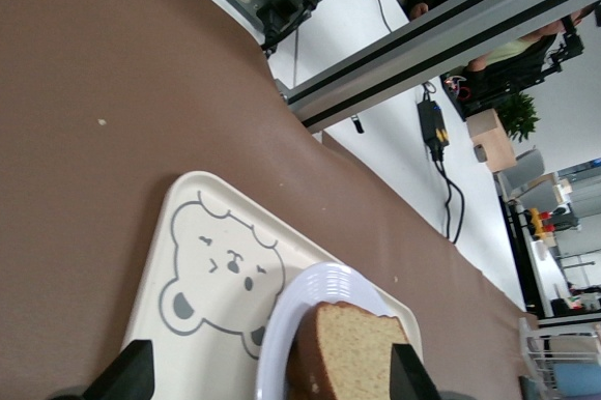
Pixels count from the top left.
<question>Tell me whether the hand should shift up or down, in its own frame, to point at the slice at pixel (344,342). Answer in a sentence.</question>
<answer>In the gripper's frame, pointing straight at the slice at pixel (344,342) requires the gripper to move down.</answer>
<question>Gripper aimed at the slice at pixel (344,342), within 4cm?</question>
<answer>Nope.</answer>
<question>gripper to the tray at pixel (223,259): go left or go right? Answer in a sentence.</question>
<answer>With the gripper as reference, the tray sits to the left.</answer>
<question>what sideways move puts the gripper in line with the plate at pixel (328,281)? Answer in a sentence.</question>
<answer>I need to move sideways to line up with the plate at pixel (328,281), and the move is 3.5cm to the right.</answer>
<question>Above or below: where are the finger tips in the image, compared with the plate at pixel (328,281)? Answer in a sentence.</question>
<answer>In the image, the finger tips are below the plate at pixel (328,281).</answer>
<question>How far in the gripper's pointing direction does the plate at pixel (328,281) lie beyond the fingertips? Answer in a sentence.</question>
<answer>The fingertips would come level with the plate at pixel (328,281) after a forward move of 16.7cm.</answer>
